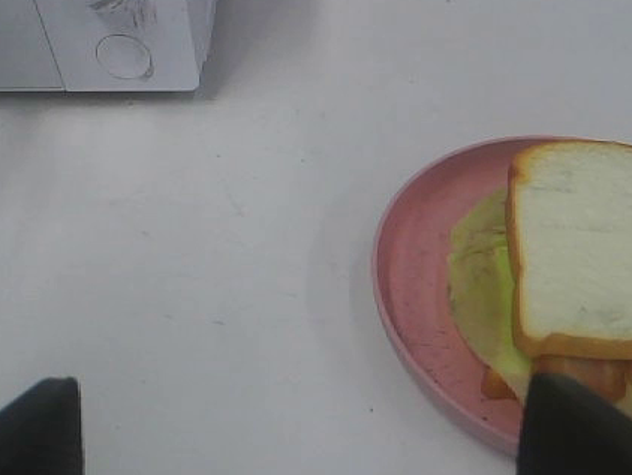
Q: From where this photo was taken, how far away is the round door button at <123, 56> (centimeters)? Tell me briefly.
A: Roughly 49.4cm from the viewpoint.
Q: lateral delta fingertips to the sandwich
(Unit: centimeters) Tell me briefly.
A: Just about 14.7cm right.
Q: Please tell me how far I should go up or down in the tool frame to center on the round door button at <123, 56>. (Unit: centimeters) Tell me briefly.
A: Around 0.8cm up, I think.
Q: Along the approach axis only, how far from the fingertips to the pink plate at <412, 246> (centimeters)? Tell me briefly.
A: About 30.8cm along the axis.
